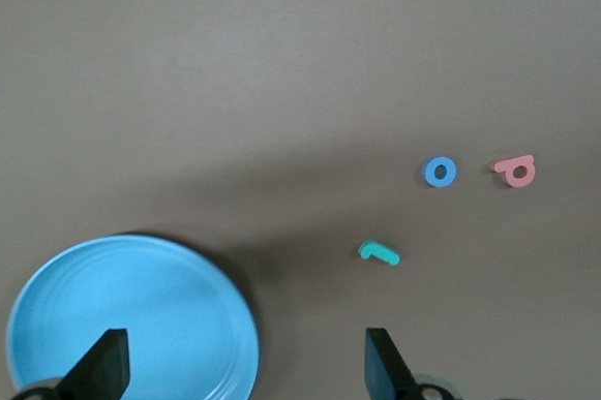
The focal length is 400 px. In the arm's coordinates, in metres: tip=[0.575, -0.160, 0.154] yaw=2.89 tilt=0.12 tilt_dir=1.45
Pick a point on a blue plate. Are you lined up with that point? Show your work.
Blue plate: at (185, 317)
Where the gripper would land: (256, 220)
Error right in the image ≈ -0.061 m
Error up in the image ≈ -0.079 m
Image right, in the arm's axes = (cos(yaw), sin(yaw)) = (cos(2.89), sin(2.89)) = (-0.969, 0.249)
Image up, in the arm's axes = (-sin(yaw), cos(yaw)) = (-0.249, -0.969)
Move = error right * image right + error up * image up = -0.061 * (-0.969, 0.249) + (-0.079) * (-0.249, -0.969) = (0.079, 0.061) m
Goal = tip + move = (0.575, -0.160) + (0.079, 0.061) = (0.654, -0.099) m
Length of the move = sqrt(0.079^2 + 0.061^2) = 0.100 m
Lined up (within 0.02 m)? 0.100 >= 0.02, so no
